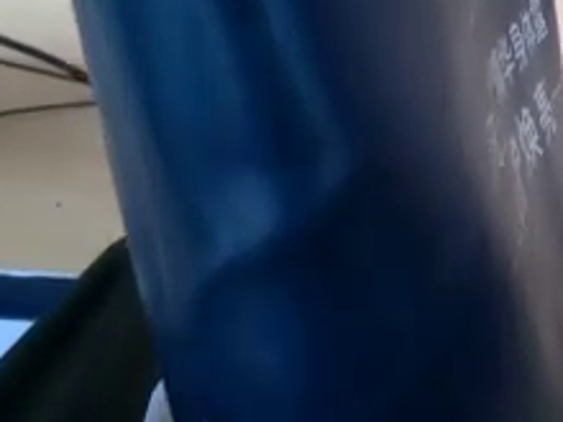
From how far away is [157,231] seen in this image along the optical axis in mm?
60

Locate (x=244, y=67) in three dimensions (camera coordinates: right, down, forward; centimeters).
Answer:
(-0.2, -0.9, 5.3)

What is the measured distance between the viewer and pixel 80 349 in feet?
0.312

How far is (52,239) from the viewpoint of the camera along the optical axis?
1.216 feet

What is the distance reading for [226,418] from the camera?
0.202 feet

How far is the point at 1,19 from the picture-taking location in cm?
58.7

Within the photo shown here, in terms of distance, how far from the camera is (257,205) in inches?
2.20

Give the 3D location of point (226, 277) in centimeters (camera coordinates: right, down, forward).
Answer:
(-0.3, 0.5, 5.8)

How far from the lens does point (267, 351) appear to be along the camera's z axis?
0.193 ft

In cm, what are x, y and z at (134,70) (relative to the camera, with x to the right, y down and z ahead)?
(-0.9, -0.9, 5.6)

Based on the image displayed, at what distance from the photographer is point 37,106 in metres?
0.512

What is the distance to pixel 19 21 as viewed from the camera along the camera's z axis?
0.581 meters
